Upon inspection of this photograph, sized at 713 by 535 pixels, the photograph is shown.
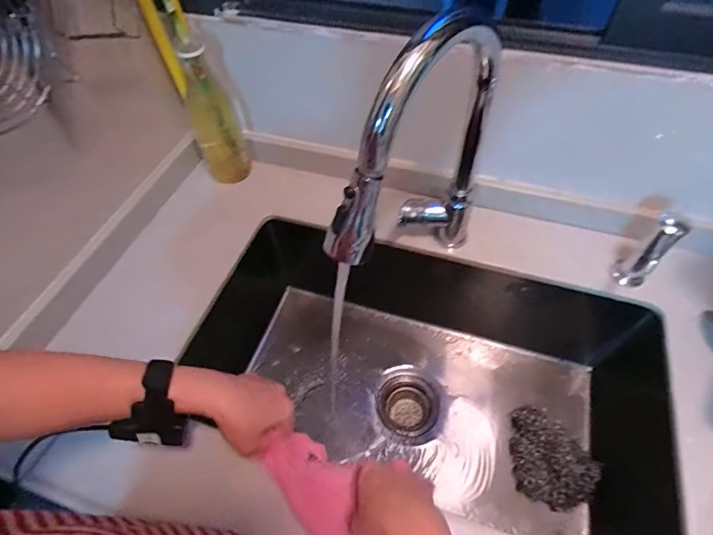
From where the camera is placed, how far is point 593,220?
656 mm

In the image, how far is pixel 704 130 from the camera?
595 mm

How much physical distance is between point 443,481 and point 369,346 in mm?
258

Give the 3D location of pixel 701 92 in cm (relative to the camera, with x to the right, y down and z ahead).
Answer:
(46.6, -23.7, 56.7)

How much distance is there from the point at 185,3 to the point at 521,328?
2.871ft

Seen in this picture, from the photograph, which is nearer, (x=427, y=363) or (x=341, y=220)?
(x=341, y=220)

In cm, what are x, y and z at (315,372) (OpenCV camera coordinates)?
(-7.5, 19.5, 77.6)

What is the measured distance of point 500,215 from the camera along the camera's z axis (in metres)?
0.700

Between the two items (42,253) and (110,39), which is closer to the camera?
(110,39)

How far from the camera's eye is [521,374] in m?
0.762

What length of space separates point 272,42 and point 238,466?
0.572 m

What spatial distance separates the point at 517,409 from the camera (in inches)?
28.24

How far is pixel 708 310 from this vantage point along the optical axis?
0.578m

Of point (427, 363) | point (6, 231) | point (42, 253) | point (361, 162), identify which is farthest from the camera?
point (427, 363)

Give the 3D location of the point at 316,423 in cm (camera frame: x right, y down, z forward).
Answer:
(-6.9, 27.1, 72.6)

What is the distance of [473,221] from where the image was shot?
71.4 cm

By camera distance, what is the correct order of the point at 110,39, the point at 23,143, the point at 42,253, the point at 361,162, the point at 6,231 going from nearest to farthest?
the point at 361,162, the point at 23,143, the point at 110,39, the point at 6,231, the point at 42,253

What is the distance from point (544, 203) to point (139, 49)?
0.627 metres

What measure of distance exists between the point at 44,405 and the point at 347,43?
1.824 feet

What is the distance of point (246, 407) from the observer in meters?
0.417

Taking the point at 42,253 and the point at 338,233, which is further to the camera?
the point at 42,253

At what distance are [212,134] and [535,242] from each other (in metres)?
0.571

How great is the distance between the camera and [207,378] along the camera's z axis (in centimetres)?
41.6
